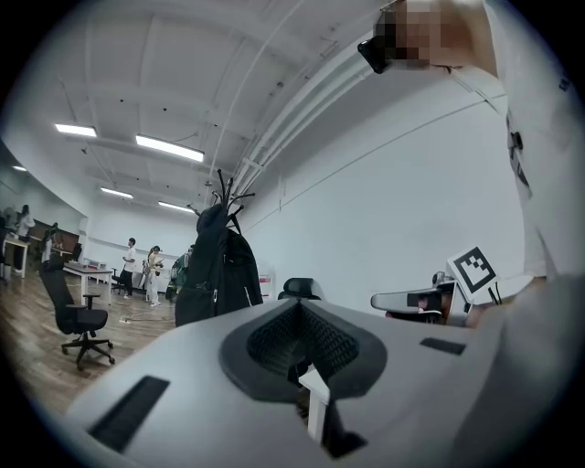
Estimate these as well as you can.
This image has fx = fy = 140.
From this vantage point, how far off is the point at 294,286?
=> The camera sees the point at 294,286 at a depth of 1245 millimetres.
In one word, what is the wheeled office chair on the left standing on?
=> Floor
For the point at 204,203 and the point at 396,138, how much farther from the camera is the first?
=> The distance from the camera to the point at 204,203 exceeds that to the point at 396,138 by 2371 millimetres.
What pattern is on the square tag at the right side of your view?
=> Blocky black and white squares
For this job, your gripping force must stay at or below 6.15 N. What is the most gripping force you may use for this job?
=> I may use at most 6.15 N of gripping force.
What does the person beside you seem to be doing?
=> Working with hand-held grippers
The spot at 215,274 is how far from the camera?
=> From the lens, the spot at 215,274 is about 427 millimetres away.
